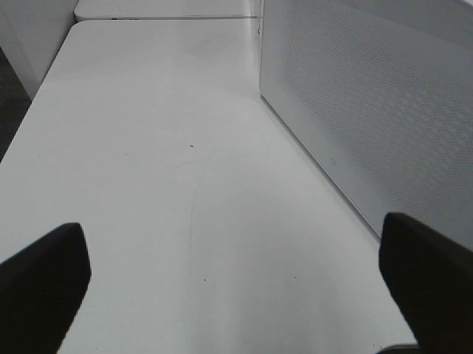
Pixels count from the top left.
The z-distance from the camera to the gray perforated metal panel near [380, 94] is 31.4 cm.
